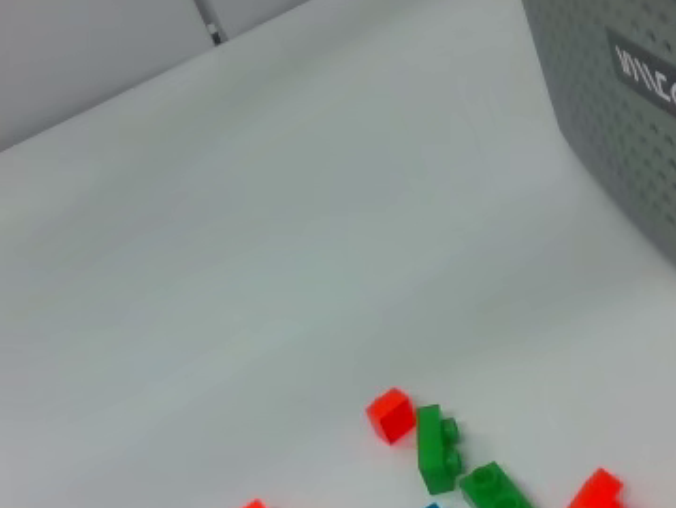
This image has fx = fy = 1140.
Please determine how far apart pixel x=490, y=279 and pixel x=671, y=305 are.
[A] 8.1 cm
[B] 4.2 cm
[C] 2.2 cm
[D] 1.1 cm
A
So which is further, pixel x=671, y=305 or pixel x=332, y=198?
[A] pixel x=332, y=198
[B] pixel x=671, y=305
A
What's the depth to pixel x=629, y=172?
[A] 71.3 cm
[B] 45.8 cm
B
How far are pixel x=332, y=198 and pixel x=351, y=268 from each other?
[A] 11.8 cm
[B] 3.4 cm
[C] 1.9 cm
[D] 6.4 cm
D
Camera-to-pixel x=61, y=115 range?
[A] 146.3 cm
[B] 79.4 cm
B
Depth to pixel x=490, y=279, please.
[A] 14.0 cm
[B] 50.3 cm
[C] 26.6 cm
B
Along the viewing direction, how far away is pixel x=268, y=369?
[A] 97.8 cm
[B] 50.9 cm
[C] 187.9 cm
B
